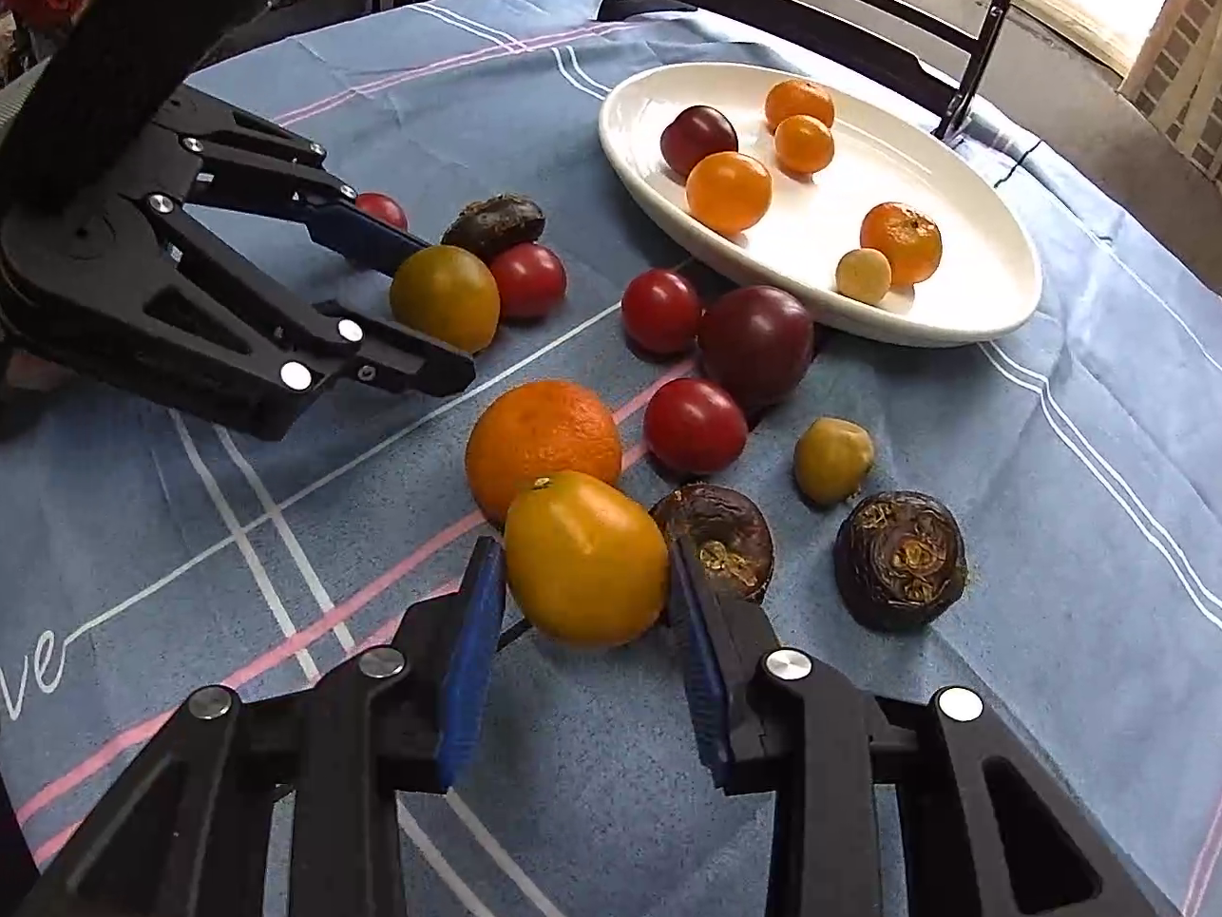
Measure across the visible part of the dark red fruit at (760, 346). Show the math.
Actual span ~ 3.9 cm
Endpoints: (716, 302), (798, 383)
Span in the image = sqrt((798 - 716)**2 + (383 - 302)**2) = 115 px
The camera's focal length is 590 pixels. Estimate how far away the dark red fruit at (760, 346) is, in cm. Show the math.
Distance = focal length * actual span / span in the image = 590 * 3.9 / 115 = 20.0 cm
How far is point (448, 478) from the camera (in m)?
0.17
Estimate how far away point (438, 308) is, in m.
0.18
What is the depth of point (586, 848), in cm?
11.4
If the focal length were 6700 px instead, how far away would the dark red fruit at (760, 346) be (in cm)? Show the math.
Distance = focal length * actual span / span in the image = 6700 * 3.9 / 115 = 227.2 cm
